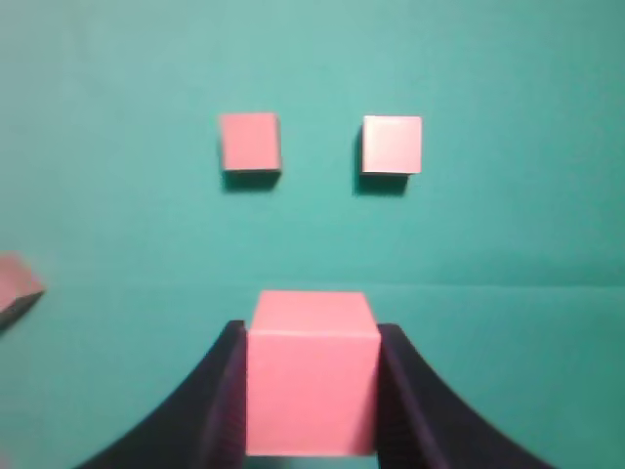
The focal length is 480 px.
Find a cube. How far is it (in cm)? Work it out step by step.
Location: (313, 341)
Endpoints: (248, 373), (376, 375)
Size in pixels = sqrt((376 - 248)^2 + (375 - 373)^2) = 128 px
Real size: about 2.9 cm
Distance from the camera = focal length * real size / size in pixels = 480 * 2.9 / 128 = 10.9 cm
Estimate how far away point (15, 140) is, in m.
0.295
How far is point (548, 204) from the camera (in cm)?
29.9
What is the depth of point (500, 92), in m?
0.292
